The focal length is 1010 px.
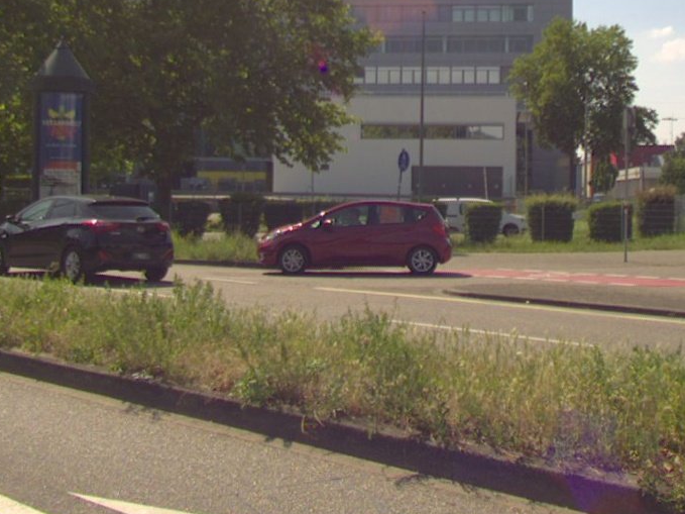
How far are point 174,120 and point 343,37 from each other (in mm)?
8368

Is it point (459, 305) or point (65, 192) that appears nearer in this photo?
point (459, 305)

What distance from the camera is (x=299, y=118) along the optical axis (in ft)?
124

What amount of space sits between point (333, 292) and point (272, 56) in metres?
20.7

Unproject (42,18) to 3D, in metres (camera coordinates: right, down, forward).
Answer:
(-9.41, -7.31, 31.41)

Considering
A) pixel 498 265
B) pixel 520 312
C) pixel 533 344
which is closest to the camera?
pixel 533 344

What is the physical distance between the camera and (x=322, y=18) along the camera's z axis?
36770 mm

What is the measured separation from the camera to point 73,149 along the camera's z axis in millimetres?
25990

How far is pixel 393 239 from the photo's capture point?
66.4ft

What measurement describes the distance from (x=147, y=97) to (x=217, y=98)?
270 centimetres

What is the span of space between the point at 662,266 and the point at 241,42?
650 inches

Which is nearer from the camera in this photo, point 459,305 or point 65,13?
point 459,305

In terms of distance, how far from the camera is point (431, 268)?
20.2 meters

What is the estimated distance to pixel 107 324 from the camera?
8479 mm

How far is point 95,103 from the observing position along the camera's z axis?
3195 cm

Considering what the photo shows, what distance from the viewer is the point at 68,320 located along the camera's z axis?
9193 mm

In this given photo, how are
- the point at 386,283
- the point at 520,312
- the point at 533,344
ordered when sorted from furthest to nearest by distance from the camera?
1. the point at 386,283
2. the point at 520,312
3. the point at 533,344

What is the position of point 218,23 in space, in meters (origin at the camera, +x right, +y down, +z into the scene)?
(-4.35, -7.97, 34.93)

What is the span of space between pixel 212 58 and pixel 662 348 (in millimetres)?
28300

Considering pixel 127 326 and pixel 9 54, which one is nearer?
pixel 127 326

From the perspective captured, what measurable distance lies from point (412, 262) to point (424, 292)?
142 inches

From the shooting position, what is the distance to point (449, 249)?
797 inches

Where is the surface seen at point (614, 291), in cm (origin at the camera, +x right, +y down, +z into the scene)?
(466, 56, 1721)
